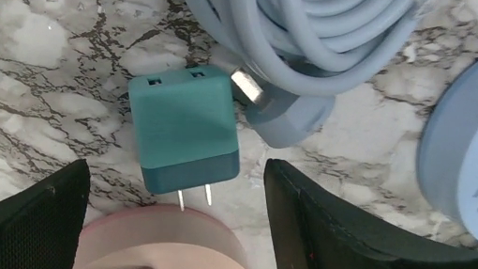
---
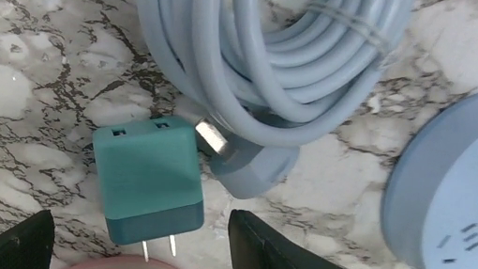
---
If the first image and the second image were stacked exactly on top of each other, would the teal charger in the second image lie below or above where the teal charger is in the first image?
Below.
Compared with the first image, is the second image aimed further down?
No.
